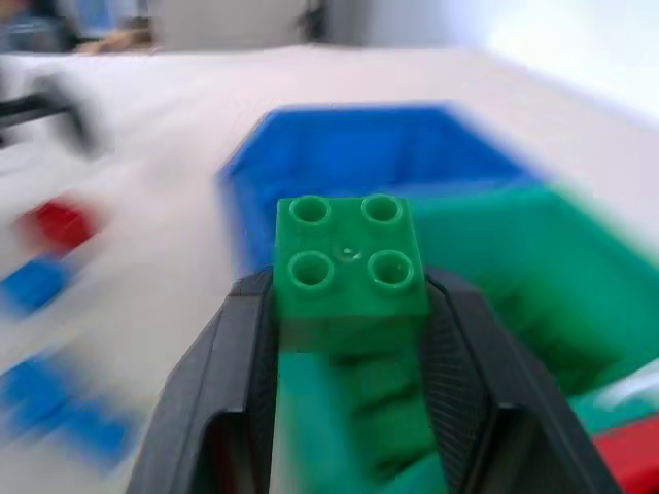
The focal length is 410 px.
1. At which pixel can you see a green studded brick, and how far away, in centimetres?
[348, 263], 8.7 centimeters
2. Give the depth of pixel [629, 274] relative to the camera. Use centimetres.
18.7 centimeters
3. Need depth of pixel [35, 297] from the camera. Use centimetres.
22.0 centimeters
